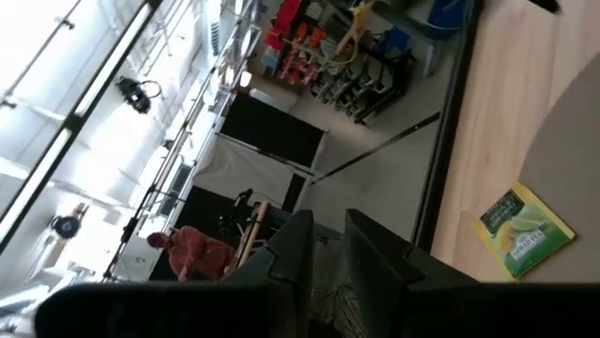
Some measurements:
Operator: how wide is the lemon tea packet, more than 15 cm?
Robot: No.
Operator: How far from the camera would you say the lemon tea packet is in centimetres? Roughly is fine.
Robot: ~27 cm.
